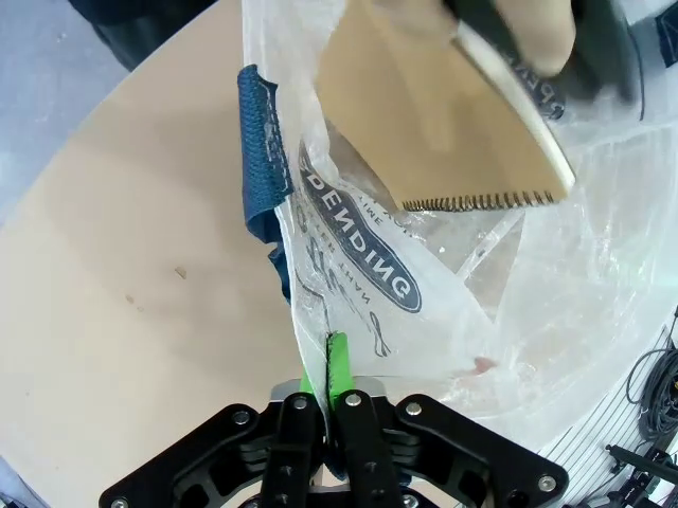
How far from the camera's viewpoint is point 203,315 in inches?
13.43

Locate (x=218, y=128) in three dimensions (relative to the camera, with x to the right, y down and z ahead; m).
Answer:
(-0.124, -0.138, 0.336)

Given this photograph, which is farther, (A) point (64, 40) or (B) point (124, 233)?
(A) point (64, 40)

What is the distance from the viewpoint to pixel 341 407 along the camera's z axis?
106 millimetres

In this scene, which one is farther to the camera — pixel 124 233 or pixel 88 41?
pixel 88 41

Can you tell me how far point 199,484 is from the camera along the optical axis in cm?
8.4

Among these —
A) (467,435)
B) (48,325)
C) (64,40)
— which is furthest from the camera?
(64,40)

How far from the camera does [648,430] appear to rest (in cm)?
48.2

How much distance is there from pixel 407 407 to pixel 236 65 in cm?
36.1

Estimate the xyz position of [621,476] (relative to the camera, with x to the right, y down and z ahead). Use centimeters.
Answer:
(50.6, 38.0, 50.3)

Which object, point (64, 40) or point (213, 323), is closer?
point (213, 323)

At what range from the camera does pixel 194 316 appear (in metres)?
0.340

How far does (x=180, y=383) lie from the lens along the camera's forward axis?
0.339 m

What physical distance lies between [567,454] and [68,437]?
0.683m

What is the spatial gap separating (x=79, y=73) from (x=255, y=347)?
1.324 m

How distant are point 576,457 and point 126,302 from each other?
0.661 meters

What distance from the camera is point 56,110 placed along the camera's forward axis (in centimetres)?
97.6

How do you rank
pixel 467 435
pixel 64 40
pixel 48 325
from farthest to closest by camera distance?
1. pixel 64 40
2. pixel 48 325
3. pixel 467 435

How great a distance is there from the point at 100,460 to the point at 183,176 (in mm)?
323

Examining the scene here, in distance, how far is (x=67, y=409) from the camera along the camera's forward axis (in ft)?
1.037

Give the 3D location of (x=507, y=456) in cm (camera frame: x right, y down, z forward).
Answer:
(4.1, 4.7, 8.4)

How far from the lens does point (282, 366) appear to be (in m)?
0.356

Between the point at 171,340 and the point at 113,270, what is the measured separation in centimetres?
8.9
